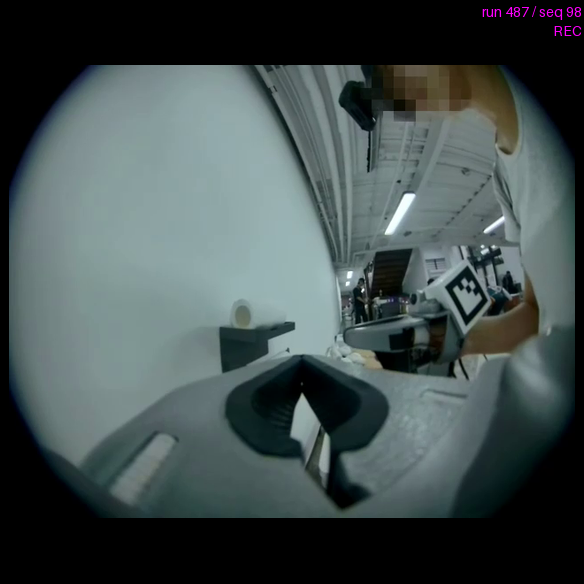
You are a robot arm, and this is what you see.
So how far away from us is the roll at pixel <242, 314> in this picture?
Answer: That's 0.224 m.
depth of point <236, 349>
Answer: About 0.254 m from the camera.
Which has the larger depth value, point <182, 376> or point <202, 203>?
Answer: Point <202, 203> sits farther back.
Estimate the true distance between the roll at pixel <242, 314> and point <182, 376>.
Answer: Close to 0.141 m.
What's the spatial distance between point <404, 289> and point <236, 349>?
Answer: Approximately 5.076 m.
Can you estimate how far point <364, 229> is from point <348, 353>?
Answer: roughly 2.551 m
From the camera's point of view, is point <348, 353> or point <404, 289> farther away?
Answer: It's point <404, 289>.
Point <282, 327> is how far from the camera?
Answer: The depth is 0.273 m.
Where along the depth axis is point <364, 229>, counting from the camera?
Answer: It's roughly 2.534 m from the lens.
